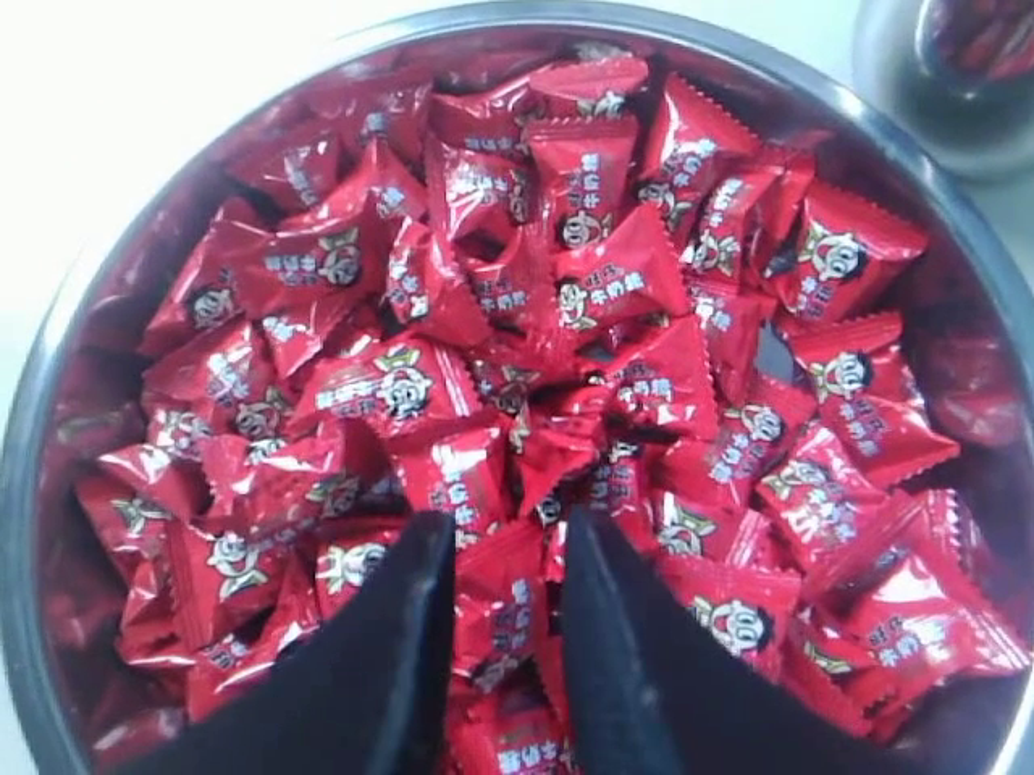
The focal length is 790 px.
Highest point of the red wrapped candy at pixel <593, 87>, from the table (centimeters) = 2
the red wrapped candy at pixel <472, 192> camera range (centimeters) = 21
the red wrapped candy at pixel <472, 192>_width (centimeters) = 3
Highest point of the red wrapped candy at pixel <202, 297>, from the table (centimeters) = 3
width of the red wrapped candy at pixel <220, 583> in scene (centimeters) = 2
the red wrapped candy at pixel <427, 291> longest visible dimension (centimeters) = 3
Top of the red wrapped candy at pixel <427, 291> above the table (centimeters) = 3
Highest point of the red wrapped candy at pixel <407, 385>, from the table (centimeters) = 2
